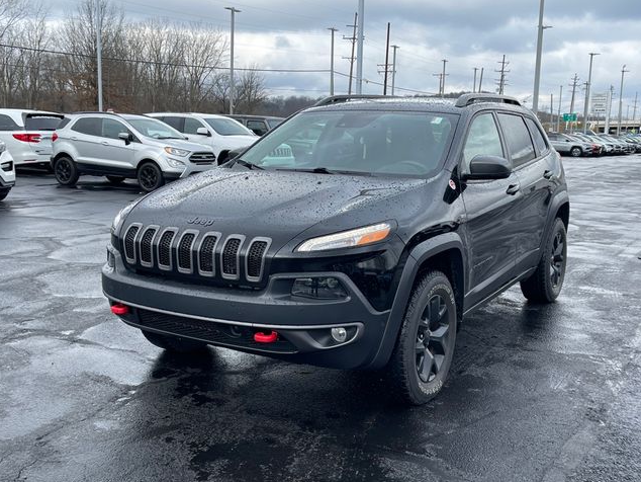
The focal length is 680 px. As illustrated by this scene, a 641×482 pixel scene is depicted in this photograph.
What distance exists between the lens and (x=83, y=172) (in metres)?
16.0

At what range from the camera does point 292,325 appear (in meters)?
3.35

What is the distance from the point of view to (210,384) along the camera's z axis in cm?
425

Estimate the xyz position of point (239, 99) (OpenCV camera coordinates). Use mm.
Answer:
(-8136, -14099, 67875)

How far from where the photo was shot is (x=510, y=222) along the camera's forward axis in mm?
5000

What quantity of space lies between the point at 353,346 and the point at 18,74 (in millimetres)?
52298

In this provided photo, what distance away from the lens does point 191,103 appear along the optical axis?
62.3 meters

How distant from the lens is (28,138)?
1761 cm

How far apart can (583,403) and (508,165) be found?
153 centimetres

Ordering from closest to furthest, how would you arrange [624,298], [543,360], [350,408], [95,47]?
[350,408]
[543,360]
[624,298]
[95,47]

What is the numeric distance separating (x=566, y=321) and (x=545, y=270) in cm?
49

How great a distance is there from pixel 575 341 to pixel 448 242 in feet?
6.43

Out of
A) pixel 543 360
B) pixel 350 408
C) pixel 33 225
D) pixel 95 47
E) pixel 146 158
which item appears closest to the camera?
pixel 350 408

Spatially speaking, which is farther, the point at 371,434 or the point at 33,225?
the point at 33,225

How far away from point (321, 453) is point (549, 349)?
2423 millimetres

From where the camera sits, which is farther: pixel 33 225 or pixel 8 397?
pixel 33 225

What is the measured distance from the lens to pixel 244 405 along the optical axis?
3941 mm

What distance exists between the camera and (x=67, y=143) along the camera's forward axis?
16.0 m

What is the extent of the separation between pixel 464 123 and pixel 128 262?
2.40 metres

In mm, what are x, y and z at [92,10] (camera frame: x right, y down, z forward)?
(-17859, -18018, 53188)

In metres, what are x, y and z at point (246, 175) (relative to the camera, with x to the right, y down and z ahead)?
(-0.49, -0.43, 4.49)

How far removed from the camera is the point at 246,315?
133 inches
